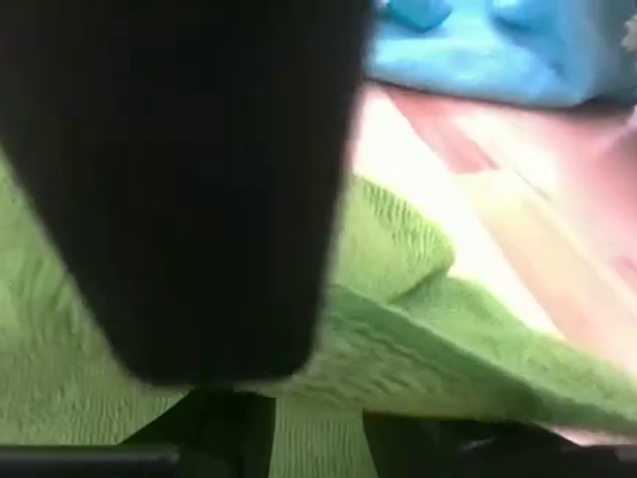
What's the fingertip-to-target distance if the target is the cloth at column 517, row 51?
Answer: about 273 mm
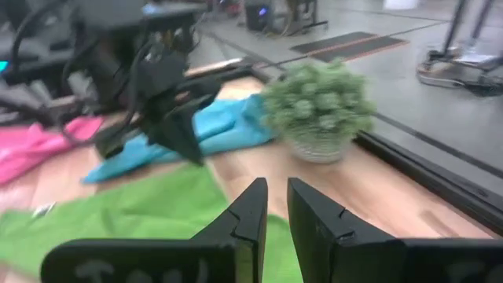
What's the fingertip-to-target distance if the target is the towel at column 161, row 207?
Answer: about 275 mm
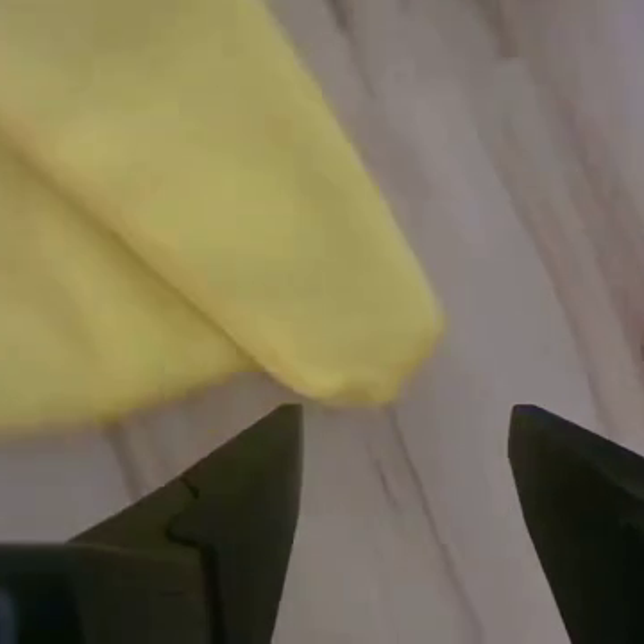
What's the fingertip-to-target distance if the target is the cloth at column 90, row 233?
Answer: about 93 mm
